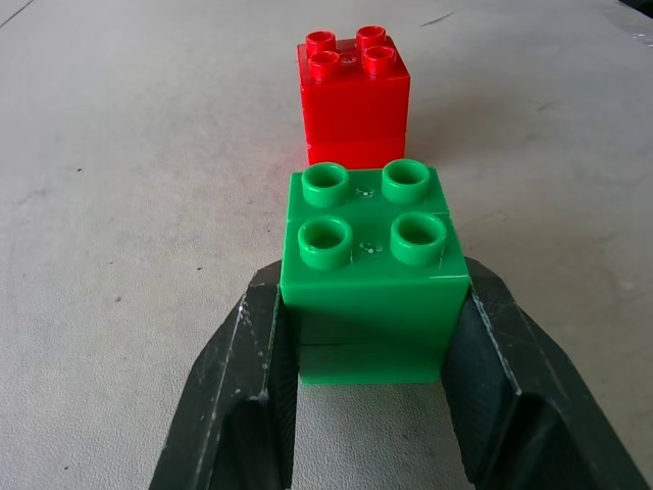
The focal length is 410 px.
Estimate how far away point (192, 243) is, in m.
0.12
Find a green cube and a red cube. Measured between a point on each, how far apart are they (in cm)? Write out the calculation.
Green cube: at (369, 267), depth: about 7.1 cm
Red cube: at (353, 99), depth: about 11.0 cm
Offset across the image: about 4.4 cm
Depth offset = 11.0 - 7.1 = 3.9 cm
Distance = sqrt(offset across the image^2 + depth offset^2) = sqrt(4.4^2 + 3.9^2) = 5.9 cm
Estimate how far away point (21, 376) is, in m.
0.10
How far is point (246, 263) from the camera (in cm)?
11.5
